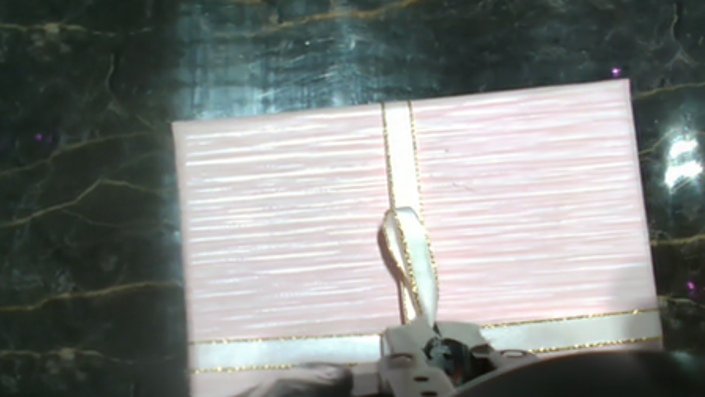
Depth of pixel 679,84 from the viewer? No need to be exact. The depth is 331 mm.
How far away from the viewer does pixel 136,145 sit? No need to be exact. Estimated at 317 mm.
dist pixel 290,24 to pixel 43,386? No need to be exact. Approximately 194 mm.
